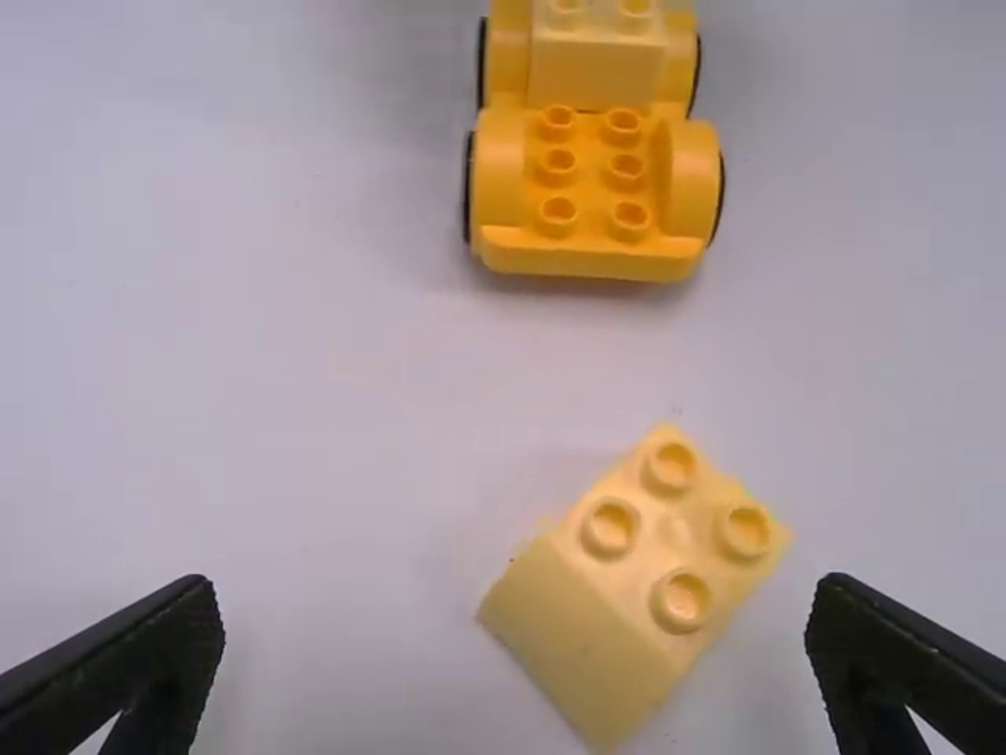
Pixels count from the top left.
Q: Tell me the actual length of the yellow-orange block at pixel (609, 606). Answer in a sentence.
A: The length of the yellow-orange block at pixel (609, 606) is about 52 millimeters.
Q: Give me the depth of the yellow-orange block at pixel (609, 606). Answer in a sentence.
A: The distance between the lens and the yellow-orange block at pixel (609, 606) is 102 millimeters.
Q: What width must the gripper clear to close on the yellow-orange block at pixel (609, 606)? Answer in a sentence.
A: The yellow-orange block at pixel (609, 606) measures 31 millimeters across.
